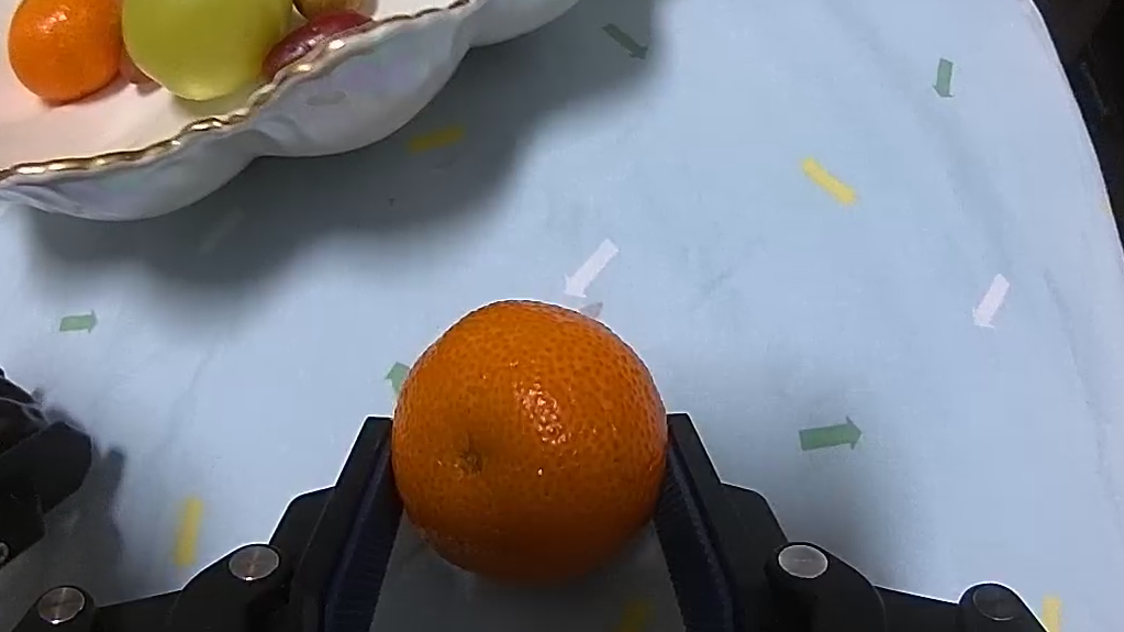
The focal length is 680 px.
Operator: Should a rope on the green apple be pulled leftwards to centre it in the frame?
1. yes
2. no
Robot: 2
Operator: Making a two-panel strip of the green apple and the orange seen at (530, 429) arranged as they are in the photo, which panel goes on the left, the orange seen at (530, 429) or the green apple?
1. the orange
2. the green apple
Robot: 2
Operator: Raising the minimum range of a depth filter until one of the green apple or the orange seen at (530, 429) is dropped, which goes first?
1. the green apple
2. the orange
Robot: 2
